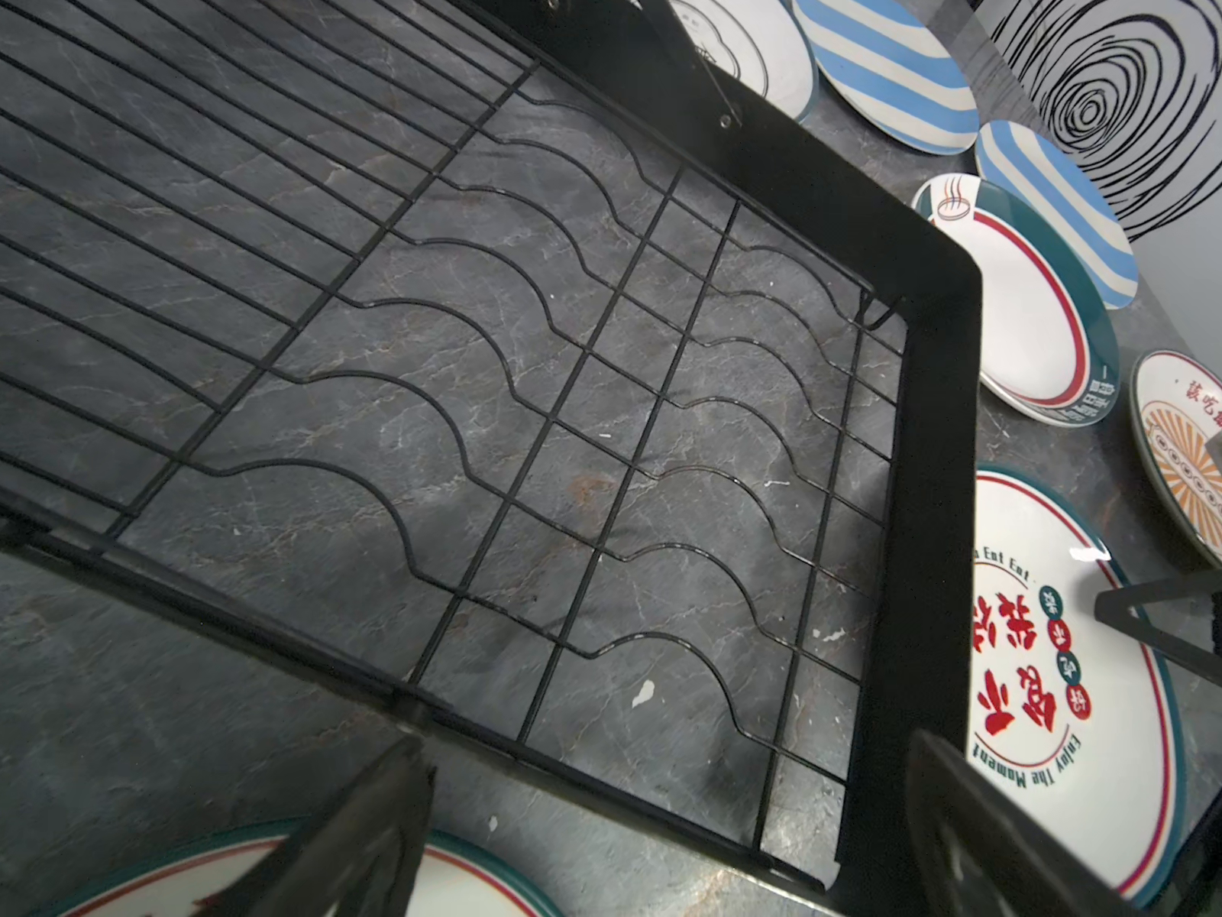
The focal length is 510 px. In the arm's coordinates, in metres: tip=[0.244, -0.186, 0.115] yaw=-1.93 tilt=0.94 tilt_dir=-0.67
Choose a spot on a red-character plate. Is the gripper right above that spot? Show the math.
Red-character plate: pixel (1071, 724)
Spot straight below the gripper: (560, 728)
Gap right in the image ≈ 0.279 m
Gap up in the image ≈ -0.003 m
Image right, in the arm's axes = (cos(yaw), sin(yaw)) = (cos(-1.93), sin(-1.93)) = (-0.352, -0.936)
Image up, in the arm's axes = (-sin(yaw), cos(yaw)) = (0.936, -0.352)
Move = gap right · image right + gap up · image up = 0.279 · (-0.352, -0.936) + (-0.003) · (0.936, -0.352) = (-0.101, -0.260) m
New position = tip + move = (0.244, -0.186) + (-0.101, -0.260) = (0.143, -0.446) m
Length of the move = √((-0.101)² + (-0.260)²) = 0.279 m
Lined up (within 0.02 m)? 0.279 ≥ 0.02, so no
